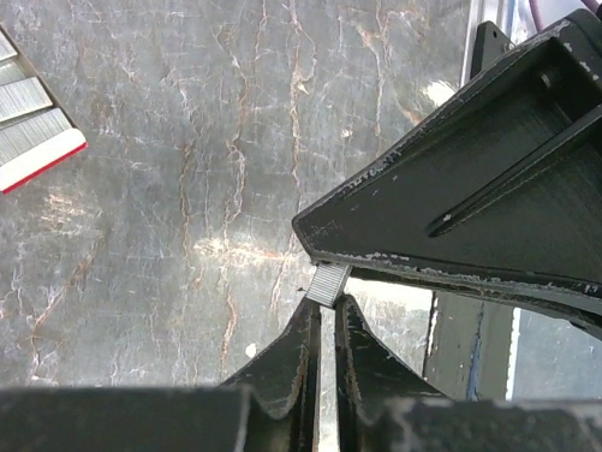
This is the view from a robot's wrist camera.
The surface at (356, 9) is how far from the camera (millimeters)? Just the number. 323
The surface at (522, 16) — depth (millimeters)? Just the number. 464
Of the two, the surface at (159, 85) and the surface at (368, 209), which is closest to the camera? surface at (368, 209)
Give me the depth of the surface at (397, 64). In millimeters, please. Just the number. 346
Camera distance of the surface at (443, 18) (millimeters)? Just the number. 386
i need the depth for the surface at (437, 179)
In millimeters, please. Just the number. 119
Find the real distance, not the image one, between the surface at (397, 64) and the surface at (159, 85). In millimeters, please. Just the number. 184
